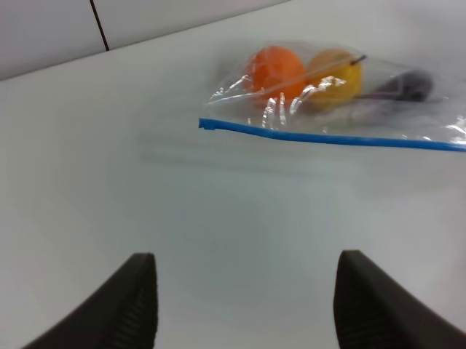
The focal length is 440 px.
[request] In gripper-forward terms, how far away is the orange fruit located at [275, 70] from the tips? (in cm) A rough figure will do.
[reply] 42 cm.
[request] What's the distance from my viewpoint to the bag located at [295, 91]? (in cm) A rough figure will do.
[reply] 53 cm.
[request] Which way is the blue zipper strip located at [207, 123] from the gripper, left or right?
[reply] Left.
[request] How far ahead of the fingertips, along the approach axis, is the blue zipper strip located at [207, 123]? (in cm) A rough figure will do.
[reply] 32 cm.
